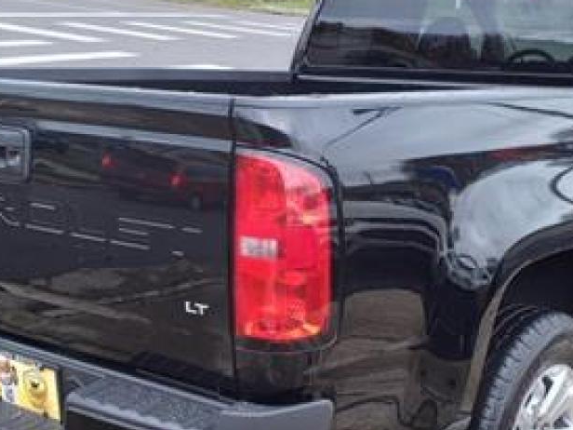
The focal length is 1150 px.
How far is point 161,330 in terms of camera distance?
8.75 ft

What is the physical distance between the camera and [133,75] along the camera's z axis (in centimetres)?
446

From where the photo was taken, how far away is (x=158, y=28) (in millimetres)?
23624

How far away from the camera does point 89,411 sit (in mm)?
2671

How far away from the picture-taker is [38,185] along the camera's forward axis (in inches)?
112

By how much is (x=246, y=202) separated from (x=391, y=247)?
1.30ft

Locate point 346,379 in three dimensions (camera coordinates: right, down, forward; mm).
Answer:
(140, 382, 2653)

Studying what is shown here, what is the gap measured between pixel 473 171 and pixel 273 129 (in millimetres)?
658

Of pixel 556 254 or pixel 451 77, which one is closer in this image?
pixel 556 254

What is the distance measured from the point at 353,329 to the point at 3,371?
988 mm

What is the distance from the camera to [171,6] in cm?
3315

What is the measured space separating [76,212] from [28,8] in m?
25.1

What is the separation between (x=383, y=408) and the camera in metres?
2.76

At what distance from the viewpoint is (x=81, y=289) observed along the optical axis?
2.82m

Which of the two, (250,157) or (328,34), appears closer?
(250,157)

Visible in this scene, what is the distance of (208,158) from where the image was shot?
2.52m

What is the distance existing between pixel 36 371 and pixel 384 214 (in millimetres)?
987

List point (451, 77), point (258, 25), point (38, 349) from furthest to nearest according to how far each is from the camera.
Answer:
point (258, 25) > point (451, 77) > point (38, 349)

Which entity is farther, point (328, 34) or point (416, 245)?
point (328, 34)

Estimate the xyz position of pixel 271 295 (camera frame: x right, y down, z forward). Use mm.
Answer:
(-33, 175, 2486)

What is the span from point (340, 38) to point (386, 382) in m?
2.30

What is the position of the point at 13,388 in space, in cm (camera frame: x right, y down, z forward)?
(-71, 45, 300)

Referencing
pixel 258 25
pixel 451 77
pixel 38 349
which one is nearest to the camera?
pixel 38 349
